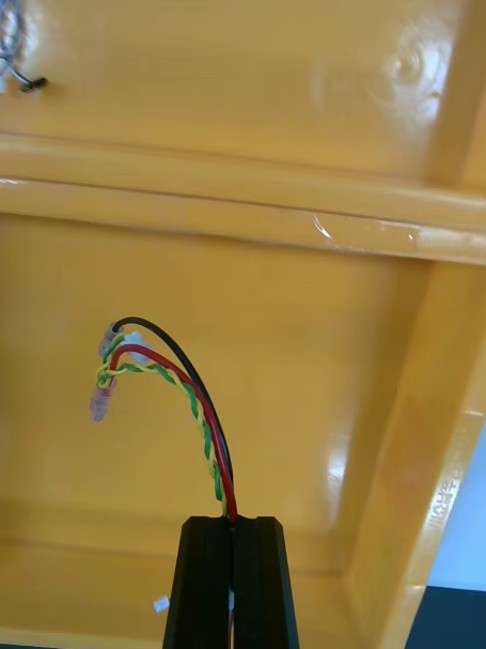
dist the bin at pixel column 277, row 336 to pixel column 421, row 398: 98 millimetres.
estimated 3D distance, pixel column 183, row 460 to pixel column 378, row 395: 148 millimetres.
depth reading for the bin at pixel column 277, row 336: 277 millimetres.
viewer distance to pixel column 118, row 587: 321 millimetres.
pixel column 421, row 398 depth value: 266 millimetres.
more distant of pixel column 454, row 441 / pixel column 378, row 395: Pixel column 378, row 395.
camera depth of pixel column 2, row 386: 288 millimetres.
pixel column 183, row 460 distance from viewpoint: 310 millimetres.
